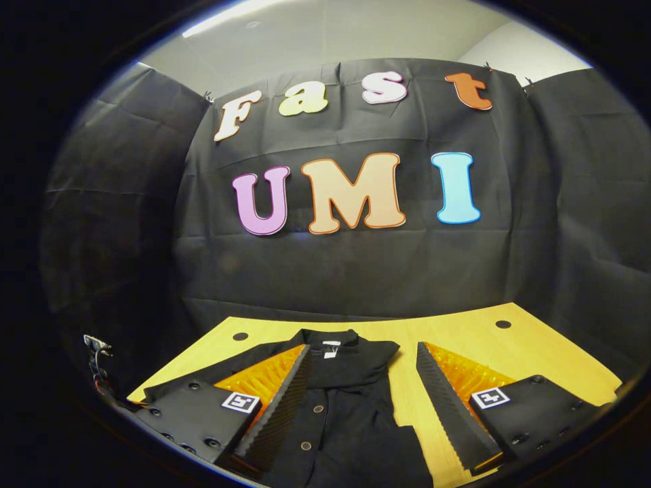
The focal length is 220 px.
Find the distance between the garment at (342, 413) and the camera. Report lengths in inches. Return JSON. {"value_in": 11.5}
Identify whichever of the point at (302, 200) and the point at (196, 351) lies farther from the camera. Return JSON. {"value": "point at (302, 200)"}
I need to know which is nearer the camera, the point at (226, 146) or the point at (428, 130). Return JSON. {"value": "point at (428, 130)"}
